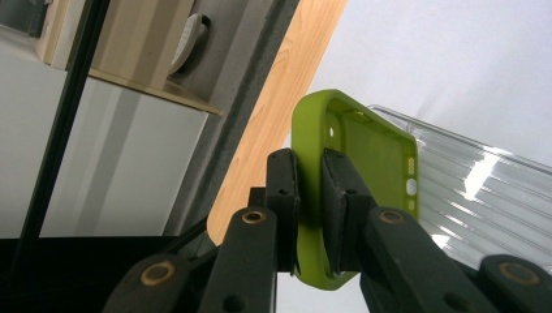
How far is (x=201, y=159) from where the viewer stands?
4.879ft

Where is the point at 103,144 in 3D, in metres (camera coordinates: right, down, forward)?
(-0.714, -0.048, 1.160)

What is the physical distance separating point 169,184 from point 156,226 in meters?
0.258

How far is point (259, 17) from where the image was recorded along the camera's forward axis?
1.387 meters

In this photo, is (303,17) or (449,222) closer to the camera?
(449,222)

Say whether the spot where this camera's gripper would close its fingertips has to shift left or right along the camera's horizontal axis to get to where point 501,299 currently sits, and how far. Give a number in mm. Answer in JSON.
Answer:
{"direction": "right", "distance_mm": 31}

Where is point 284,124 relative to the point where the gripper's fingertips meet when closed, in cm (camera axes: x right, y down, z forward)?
(0.0, -4.6, 24.0)

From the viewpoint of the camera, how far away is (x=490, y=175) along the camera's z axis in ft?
0.659

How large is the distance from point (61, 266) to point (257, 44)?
1202mm

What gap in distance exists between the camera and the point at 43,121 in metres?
0.995

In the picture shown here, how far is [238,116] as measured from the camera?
139.2 cm

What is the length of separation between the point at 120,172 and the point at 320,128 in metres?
1.369

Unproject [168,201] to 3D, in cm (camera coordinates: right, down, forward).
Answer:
(-57.4, 24.4, 150.4)

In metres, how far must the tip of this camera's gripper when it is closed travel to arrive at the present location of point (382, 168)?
0.080

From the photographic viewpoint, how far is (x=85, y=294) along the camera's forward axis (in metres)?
0.949

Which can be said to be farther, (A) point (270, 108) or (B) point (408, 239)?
(A) point (270, 108)

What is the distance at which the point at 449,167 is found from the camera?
218mm

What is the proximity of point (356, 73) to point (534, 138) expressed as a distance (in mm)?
153

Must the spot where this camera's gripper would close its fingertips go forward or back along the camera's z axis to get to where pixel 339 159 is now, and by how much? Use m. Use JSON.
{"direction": "back", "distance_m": 0.024}

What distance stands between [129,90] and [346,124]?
1222mm

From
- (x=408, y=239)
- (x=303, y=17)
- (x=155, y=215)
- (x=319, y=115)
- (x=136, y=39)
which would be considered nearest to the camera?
(x=408, y=239)

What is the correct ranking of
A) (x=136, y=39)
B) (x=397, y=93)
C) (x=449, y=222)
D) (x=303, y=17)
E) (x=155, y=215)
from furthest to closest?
(x=155, y=215)
(x=136, y=39)
(x=303, y=17)
(x=397, y=93)
(x=449, y=222)

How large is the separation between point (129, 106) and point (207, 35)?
2.438 ft

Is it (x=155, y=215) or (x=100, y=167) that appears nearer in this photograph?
(x=100, y=167)

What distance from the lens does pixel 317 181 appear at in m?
0.089

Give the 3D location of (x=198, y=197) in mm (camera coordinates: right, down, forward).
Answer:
(-415, 224, 1513)

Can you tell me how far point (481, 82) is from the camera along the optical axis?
0.214 m
